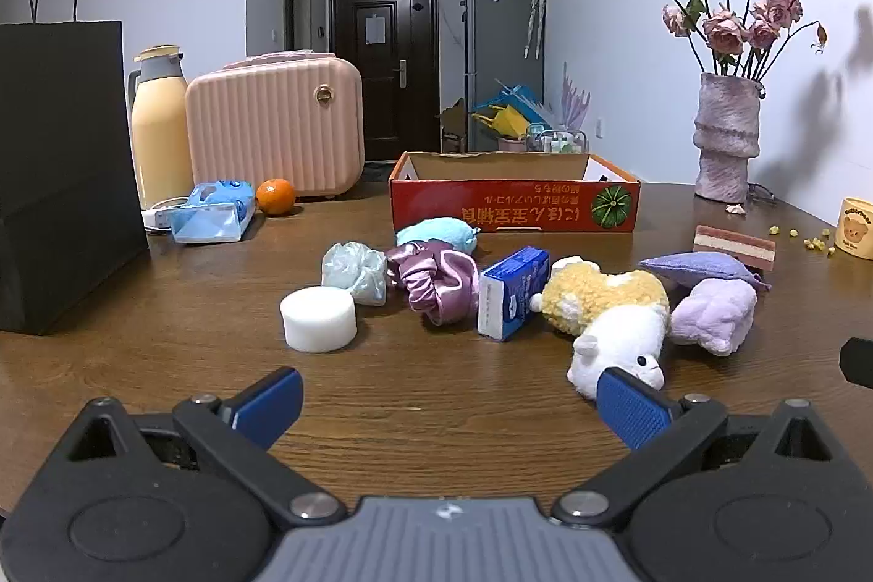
> To carry something from the white foam cylinder at (x=317, y=317) over to the plush toy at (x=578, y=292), which direction in the camera image does the arm travel, left or right?
right
> If a line-scan sensor read this frame column by column starting from the right edge, which would it capture first, the plush toy or the white foam cylinder at (x=317, y=317)?
the plush toy
